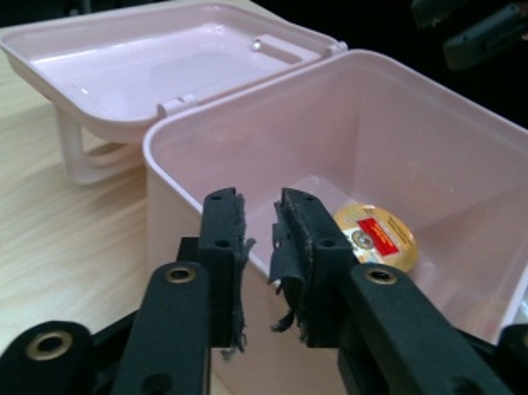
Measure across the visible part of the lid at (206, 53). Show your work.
True size ≈ 22.2 cm
Opposite edges: (33, 84), (321, 34)
Apparent size = √((321 − 33)² + (84 − 34)²) = 292 px
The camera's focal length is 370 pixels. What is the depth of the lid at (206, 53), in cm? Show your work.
Depth = focal length × true size / apparent size = 370 × 22.2 / 292 = 28.1 cm
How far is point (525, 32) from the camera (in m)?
0.213
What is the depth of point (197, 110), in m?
0.186
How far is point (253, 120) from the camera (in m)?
0.229
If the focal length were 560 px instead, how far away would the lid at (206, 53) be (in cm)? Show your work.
Depth = focal length × true size / apparent size = 560 × 22.2 / 292 = 42.6 cm
